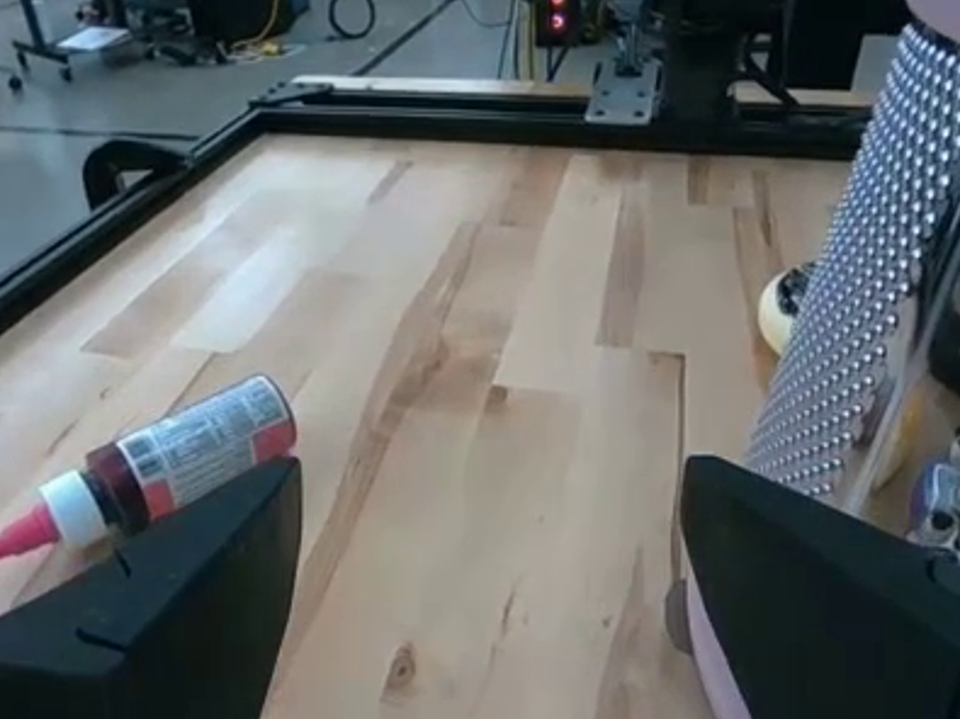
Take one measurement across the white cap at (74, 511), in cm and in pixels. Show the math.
Real size ≈ 2.6 cm
Endpoints: (58, 476), (89, 542)
Apparent size = √((89 - 58)² + (542 - 476)²) = 73 px
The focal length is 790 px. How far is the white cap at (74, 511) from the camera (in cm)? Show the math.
Depth = focal length · real size / apparent size = 790 · 2.6 / 73 = 28.1 cm
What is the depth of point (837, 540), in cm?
7.8
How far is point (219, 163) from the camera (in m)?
0.64
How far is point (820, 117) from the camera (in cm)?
60.0
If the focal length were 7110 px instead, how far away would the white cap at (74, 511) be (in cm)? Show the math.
Depth = focal length · real size / apparent size = 7110 · 2.6 / 73 = 253.2 cm
